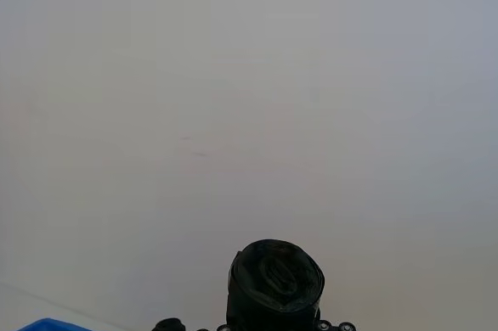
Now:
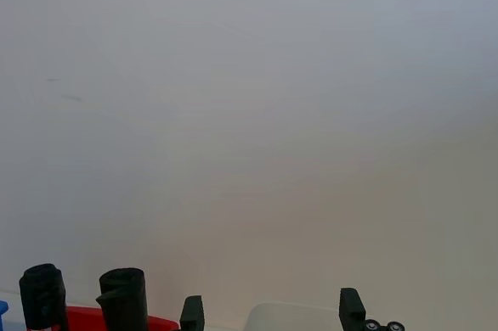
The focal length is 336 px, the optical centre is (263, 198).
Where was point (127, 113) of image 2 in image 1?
[253, 170]
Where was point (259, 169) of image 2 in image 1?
[388, 235]
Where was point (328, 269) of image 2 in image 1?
out of view
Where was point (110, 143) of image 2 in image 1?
[234, 198]
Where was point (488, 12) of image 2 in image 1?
out of view
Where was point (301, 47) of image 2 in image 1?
[446, 109]
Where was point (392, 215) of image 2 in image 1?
out of view
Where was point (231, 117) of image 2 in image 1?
[361, 179]
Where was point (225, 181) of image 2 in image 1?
[349, 245]
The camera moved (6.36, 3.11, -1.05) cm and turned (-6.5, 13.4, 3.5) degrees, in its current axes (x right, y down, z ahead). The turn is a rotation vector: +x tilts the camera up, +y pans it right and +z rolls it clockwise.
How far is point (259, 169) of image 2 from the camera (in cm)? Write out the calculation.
Match in image 1: (388, 235)
Lens distortion: small
Corrected for the turn = (388, 235) rotated by (6.5, -13.4, -3.5) degrees = (305, 191)
Disparity in x = 305 − 259 = 46 px
Pixels from centre = 305 − 263 = 42 px
Depth = (focal length × move right − pixels from centre × move ahead) ÷ disparity = (336 × 6.36 − 42 × (-1.05)) ÷ 46 = (2136.96 − (-44.1)) ÷ 46 = 2181.06 ÷ 46 = 47.4 cm
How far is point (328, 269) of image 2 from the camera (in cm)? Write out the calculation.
Match in image 1: out of view, so can't triangulate
Depth ≈ 49.3 cm
